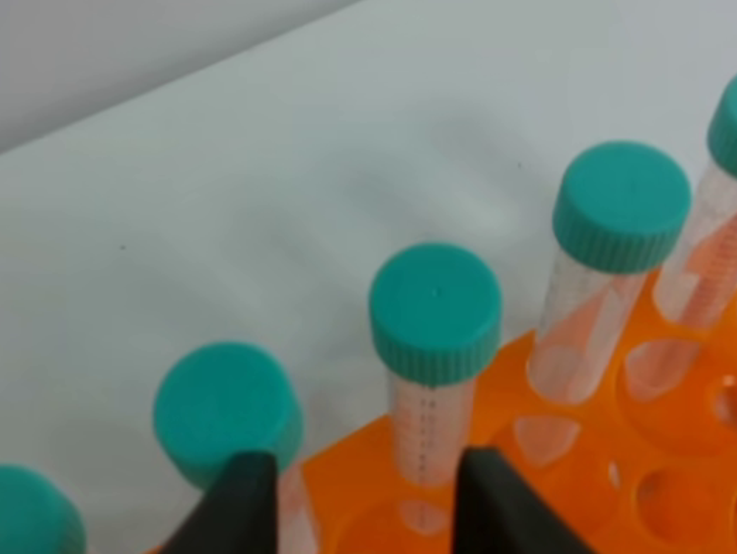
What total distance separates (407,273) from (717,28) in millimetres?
286

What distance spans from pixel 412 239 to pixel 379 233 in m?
0.01

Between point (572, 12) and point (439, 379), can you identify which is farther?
point (572, 12)

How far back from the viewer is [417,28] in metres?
0.38

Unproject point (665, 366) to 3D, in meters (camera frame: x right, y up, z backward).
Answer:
(0.073, -0.022, -0.215)

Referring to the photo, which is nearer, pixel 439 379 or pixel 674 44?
pixel 439 379

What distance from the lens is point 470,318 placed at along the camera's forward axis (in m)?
0.14

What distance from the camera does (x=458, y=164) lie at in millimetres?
330

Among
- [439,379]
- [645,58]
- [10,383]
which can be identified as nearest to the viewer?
[439,379]

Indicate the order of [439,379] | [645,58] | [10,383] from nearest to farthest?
[439,379] → [10,383] → [645,58]

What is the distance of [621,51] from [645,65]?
0.01 meters

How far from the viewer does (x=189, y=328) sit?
0.29 meters

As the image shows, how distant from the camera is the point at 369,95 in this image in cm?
35.4

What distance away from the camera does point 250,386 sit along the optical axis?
12.1 cm

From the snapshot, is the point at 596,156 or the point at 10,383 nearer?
the point at 596,156

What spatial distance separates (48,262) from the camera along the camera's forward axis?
0.31m

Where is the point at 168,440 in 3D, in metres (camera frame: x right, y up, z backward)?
(-0.027, -0.022, -0.116)

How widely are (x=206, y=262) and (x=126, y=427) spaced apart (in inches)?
2.64

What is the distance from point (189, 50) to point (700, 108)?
0.21m

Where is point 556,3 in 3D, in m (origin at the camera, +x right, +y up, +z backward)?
(0.082, 0.119, -0.383)

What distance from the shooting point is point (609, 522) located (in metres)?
0.19

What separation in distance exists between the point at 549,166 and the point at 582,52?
66 mm

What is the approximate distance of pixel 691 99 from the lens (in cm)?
34.4
